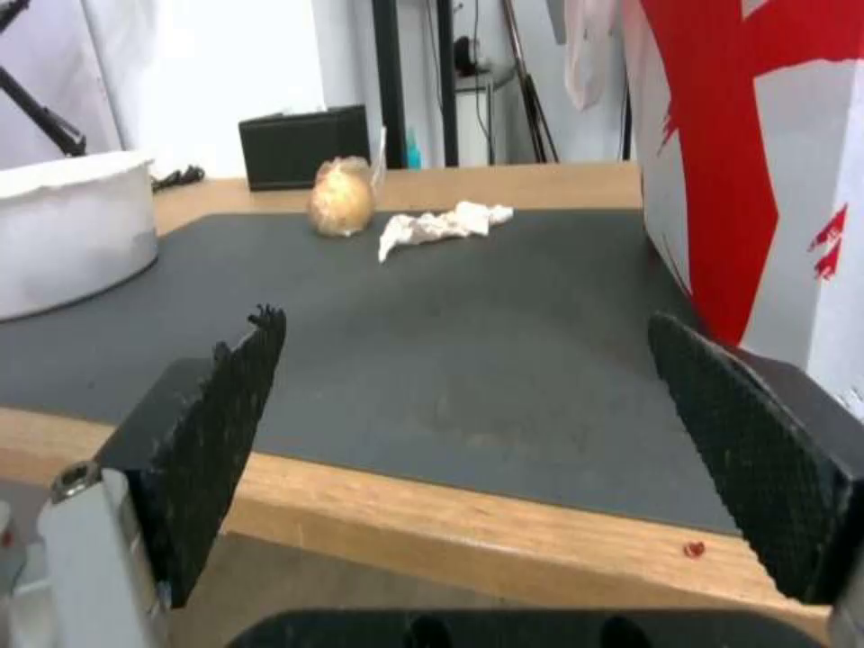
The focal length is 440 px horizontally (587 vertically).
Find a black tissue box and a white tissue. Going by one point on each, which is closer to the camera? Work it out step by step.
Black tissue box: pixel (286, 147), depth ≈ 76.7 cm
White tissue: pixel (469, 219), depth ≈ 51.4 cm
Comparison: 51.4 < 76.7
Closer: white tissue
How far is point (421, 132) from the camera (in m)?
1.451
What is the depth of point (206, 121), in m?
0.937
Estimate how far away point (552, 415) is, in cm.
25.7
